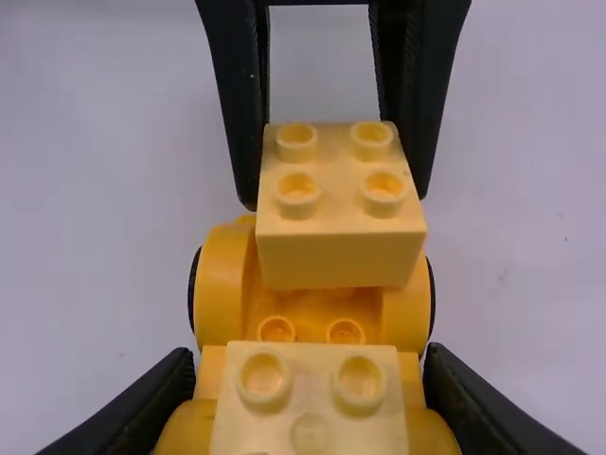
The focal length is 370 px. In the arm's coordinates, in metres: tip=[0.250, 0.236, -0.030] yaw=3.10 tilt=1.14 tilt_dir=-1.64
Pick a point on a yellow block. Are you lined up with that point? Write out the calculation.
Yellow block: at (340, 259)
Spot straight below the gripper: (306, 368)
Offset right in the picture ≈ 0.005 m
Offset up in the picture ≈ 0.008 m
Picture right, in the arm's axes = (cos(yaw), sin(yaw)) = (cos(3.10), sin(3.10)) = (-0.999, 0.042)
Picture up, in the arm's axes = (-sin(yaw), cos(yaw)) = (-0.042, -0.999)
Move = offset right · picture right + offset up · picture up = 0.005 · (-0.999, 0.042) + 0.008 · (-0.042, -0.999) = (-0.005, -0.008) m
Target = tip + move = (0.250, 0.236) + (-0.005, -0.008) = (0.245, 0.228) m
Distance to move = √((-0.005)² + (-0.008)²) = 0.009 m
Lined up (within 0.02 m)? 0.009 < 0.02, so yes
